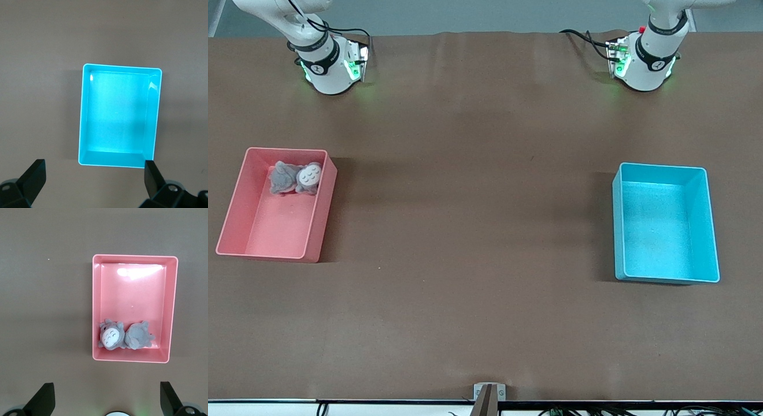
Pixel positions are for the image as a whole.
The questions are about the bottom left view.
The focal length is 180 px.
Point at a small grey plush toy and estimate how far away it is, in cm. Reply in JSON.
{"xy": [109, 335], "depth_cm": 57.6}
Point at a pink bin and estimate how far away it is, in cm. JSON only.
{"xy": [170, 310], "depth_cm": 54.6}
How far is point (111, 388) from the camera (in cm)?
69.3
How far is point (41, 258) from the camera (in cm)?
60.5
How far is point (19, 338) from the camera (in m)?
0.667
